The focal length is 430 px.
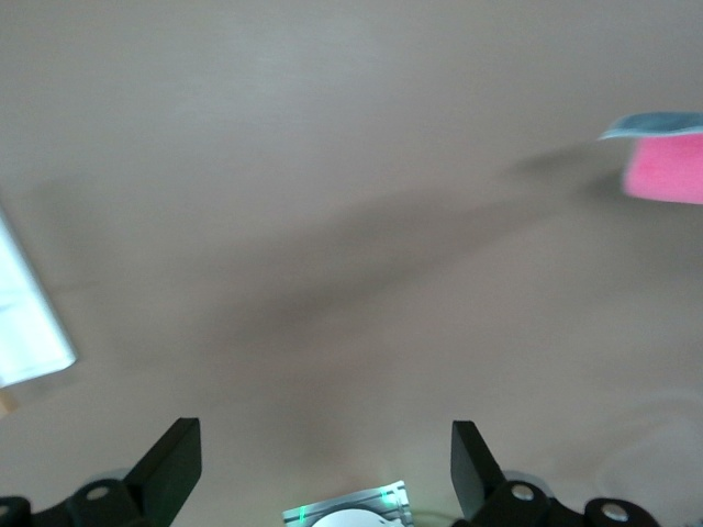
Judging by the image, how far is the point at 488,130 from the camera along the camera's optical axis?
527mm

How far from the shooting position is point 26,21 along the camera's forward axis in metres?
0.434

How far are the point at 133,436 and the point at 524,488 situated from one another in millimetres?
634

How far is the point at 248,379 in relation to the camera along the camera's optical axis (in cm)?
59.2

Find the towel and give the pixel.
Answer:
[664,170]

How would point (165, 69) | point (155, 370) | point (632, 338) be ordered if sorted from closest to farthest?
point (165, 69), point (155, 370), point (632, 338)

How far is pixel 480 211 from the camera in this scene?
559 mm

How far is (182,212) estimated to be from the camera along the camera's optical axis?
0.512m

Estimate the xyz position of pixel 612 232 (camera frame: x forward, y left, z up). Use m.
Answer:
(0.593, -0.361, 0.051)

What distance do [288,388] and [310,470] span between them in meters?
0.153

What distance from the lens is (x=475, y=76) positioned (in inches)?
19.90

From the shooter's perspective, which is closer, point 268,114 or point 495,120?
point 268,114

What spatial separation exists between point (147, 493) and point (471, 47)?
533mm

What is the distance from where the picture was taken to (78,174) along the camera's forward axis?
0.484 meters

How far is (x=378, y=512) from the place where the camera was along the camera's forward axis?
69.9 cm

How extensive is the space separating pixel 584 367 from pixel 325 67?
57.7 centimetres

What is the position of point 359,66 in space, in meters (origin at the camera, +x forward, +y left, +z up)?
(0.487, -0.006, 0.232)

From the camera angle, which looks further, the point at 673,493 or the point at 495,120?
the point at 673,493
